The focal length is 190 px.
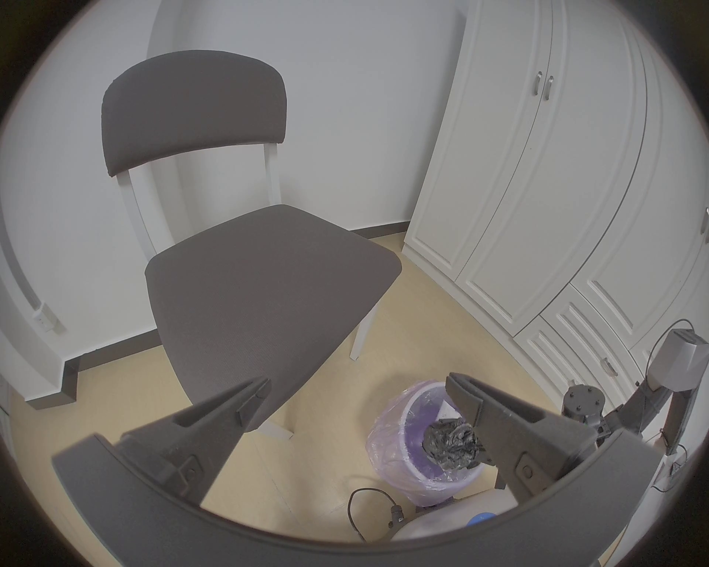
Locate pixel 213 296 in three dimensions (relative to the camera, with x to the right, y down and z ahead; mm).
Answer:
(-192, 15, 226)

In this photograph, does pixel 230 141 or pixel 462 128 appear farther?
pixel 462 128

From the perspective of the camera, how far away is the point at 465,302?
907 mm

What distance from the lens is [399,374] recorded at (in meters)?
0.631

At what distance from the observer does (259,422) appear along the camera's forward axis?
0.485ft

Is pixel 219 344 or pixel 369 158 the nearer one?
pixel 219 344

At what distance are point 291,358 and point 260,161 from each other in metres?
0.741

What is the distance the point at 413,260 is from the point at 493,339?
630mm

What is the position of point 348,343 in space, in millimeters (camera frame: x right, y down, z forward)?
(-20, 216, 692)

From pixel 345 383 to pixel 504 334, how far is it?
0.769 meters

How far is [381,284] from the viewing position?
0.302 metres

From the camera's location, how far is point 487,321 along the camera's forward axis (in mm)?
822

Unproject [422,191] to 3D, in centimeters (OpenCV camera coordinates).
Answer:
(36.2, -49.1, 90.5)

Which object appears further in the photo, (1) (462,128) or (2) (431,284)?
(2) (431,284)

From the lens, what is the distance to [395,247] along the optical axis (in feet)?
4.066

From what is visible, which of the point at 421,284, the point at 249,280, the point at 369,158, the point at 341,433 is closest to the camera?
the point at 249,280

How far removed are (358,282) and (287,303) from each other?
0.110 m

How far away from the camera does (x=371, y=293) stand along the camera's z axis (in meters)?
0.282

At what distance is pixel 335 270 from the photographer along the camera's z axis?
304 millimetres

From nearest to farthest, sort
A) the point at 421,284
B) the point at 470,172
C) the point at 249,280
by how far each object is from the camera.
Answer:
1. the point at 249,280
2. the point at 470,172
3. the point at 421,284

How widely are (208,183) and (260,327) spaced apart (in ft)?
2.224

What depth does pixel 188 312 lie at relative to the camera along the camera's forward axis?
20.0 centimetres

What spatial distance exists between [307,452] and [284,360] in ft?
1.470
